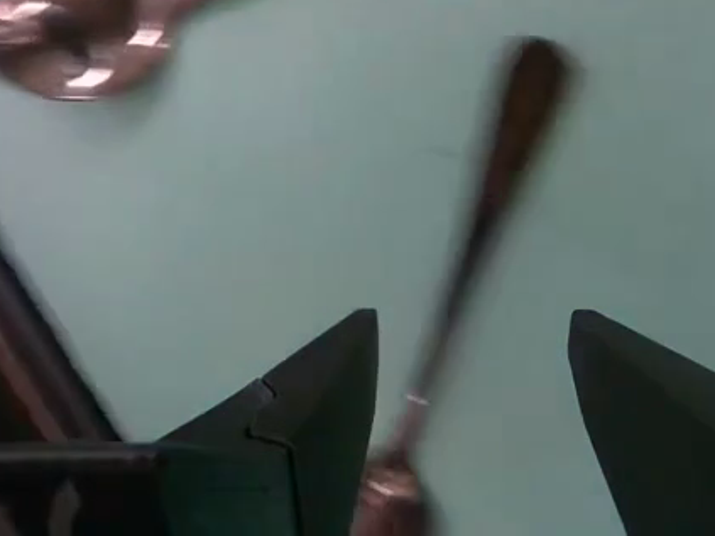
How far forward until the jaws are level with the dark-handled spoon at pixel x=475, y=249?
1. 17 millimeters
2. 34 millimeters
2

